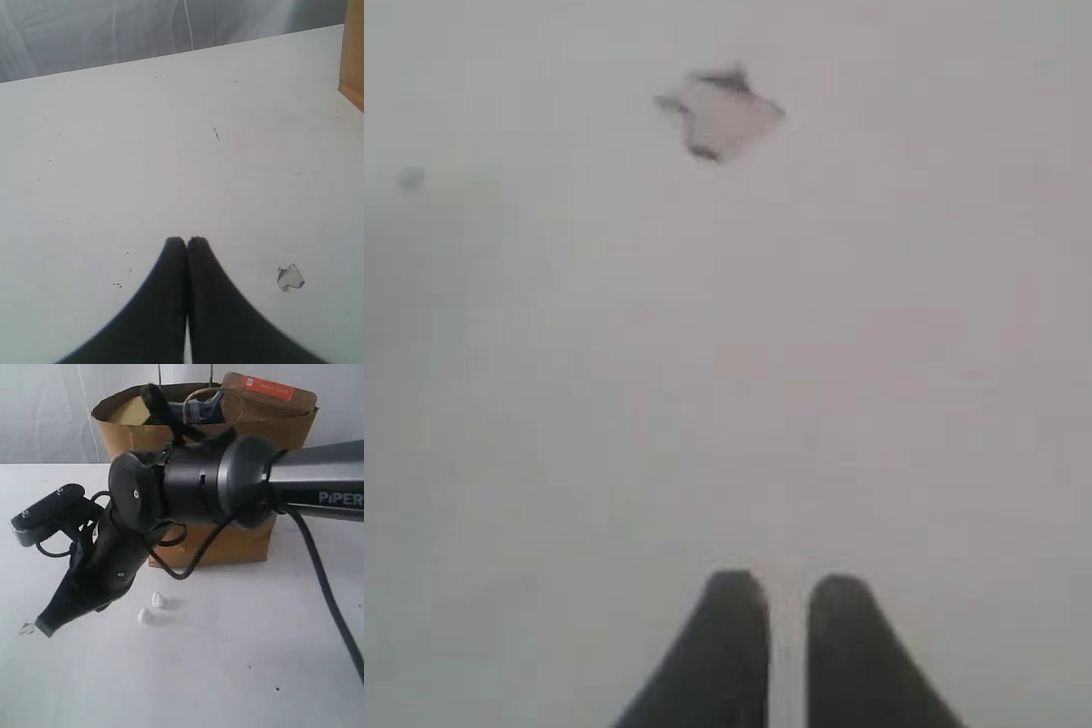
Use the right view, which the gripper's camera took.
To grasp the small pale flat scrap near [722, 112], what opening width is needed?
19 millimeters
